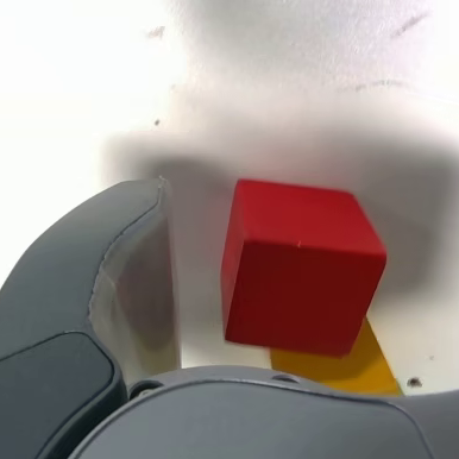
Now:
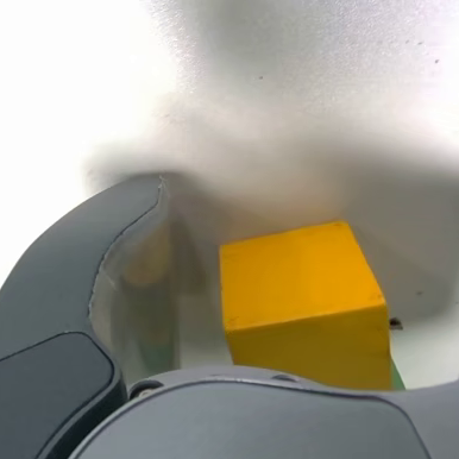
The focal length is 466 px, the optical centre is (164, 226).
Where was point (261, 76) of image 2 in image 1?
hidden
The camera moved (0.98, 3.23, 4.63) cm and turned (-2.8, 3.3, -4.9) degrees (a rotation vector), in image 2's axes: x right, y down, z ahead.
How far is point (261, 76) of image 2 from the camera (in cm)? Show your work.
In image 1: hidden, so can't triangulate
Depth: about 12.3 cm
